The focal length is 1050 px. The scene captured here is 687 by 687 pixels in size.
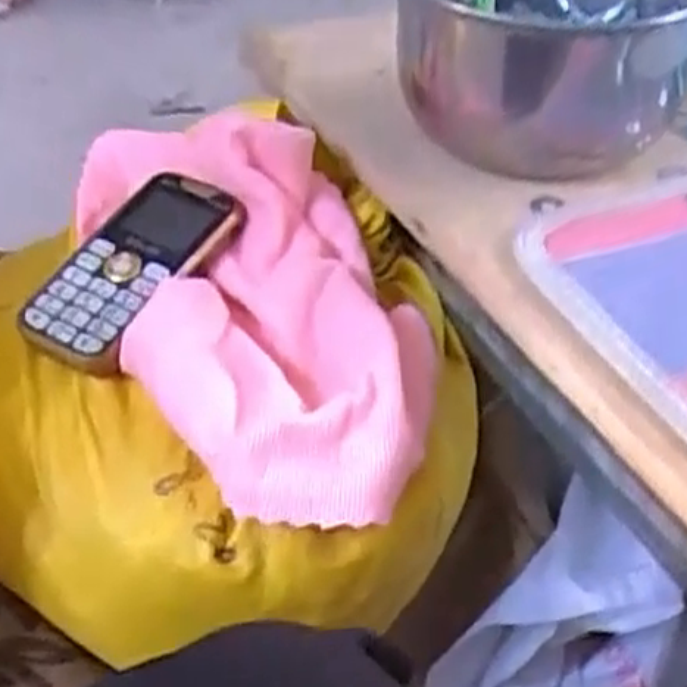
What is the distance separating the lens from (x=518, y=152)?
0.631m

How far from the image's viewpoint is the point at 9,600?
0.533 m

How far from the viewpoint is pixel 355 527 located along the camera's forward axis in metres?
0.465

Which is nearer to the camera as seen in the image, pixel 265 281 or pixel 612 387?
pixel 612 387

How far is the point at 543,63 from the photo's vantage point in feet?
1.809

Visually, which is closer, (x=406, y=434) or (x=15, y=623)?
(x=406, y=434)

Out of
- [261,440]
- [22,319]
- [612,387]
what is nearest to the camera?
[612,387]

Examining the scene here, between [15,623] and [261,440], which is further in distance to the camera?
[15,623]

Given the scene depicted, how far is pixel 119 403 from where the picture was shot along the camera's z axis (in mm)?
508

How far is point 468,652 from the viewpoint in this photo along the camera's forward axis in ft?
1.949

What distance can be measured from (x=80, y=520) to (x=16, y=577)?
0.200ft

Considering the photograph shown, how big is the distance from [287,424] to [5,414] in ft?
0.527

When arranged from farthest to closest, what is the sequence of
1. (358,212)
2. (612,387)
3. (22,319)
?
(358,212)
(22,319)
(612,387)

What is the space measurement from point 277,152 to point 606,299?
19.7cm

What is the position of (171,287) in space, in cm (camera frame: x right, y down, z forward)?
(-8.6, -2.8, 53.0)

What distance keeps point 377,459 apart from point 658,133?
24.8 centimetres

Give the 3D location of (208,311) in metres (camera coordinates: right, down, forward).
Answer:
(-0.067, -0.016, 0.525)

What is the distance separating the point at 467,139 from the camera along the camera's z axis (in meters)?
0.635

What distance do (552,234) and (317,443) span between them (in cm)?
15.4

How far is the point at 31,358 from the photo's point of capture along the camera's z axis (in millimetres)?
529

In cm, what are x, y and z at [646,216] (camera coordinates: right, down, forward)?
(15.3, -6.4, 53.3)

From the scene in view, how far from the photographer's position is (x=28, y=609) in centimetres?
53.3

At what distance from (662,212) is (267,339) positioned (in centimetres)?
21.2
